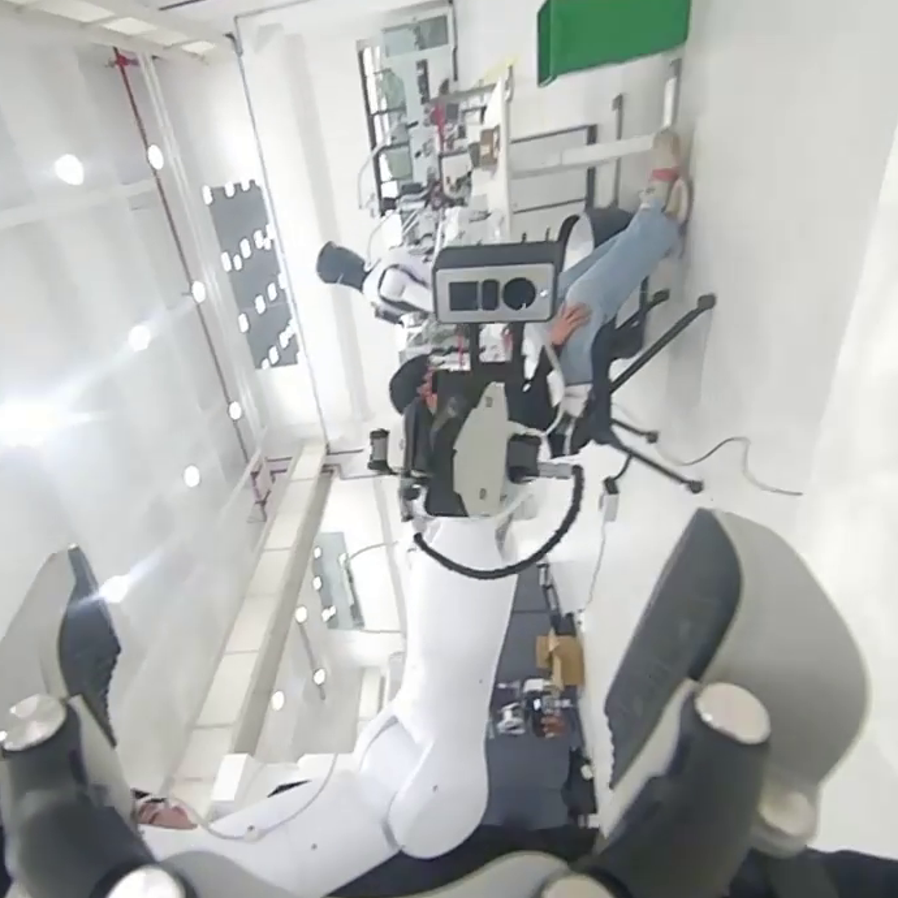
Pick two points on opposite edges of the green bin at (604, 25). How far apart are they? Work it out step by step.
Real span: about 50.1 cm
Opposite edges: (538, 40), (689, 18)
Apparent span = sqrt((689 - 538)^2 + (40 - 18)^2) = 153 px
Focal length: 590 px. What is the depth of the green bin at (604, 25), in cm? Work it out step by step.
Distance from the camera = focal length * real span / apparent span = 590 * 50.1 / 153 = 193.2 cm
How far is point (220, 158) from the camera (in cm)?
623.0
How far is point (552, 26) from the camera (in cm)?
191.2
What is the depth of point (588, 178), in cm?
292.5
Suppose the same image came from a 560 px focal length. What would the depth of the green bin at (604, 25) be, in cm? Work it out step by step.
Distance from the camera = focal length * real span / apparent span = 560 * 50.1 / 153 = 183.4 cm
